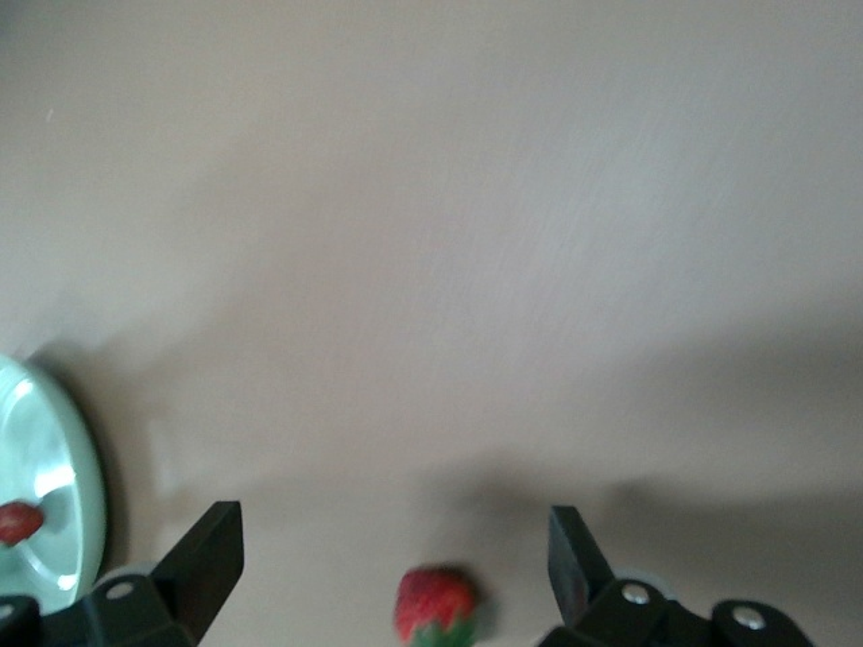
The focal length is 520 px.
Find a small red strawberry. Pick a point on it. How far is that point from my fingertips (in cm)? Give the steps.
Where the fingertips would meet: at (400, 515), depth ≈ 16.4 cm
Small red strawberry: at (22, 518), depth ≈ 35.5 cm
Ahead = object depth − fingertip depth = 35.5 − 16.4 = 19.1 cm
Right of the fingertips ≈ -27.3 cm
Down from the fingertips ≈ 7.3 cm
Straight-line distance = √(ahead² + right² + down²) = √(19.1² + (-27.3)² + 7.3²) = 34.1 cm
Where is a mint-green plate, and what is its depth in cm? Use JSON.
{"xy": [49, 464], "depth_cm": 36.5}
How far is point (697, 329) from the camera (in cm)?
16.9
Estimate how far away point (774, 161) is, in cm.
15.5
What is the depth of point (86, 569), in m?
0.331
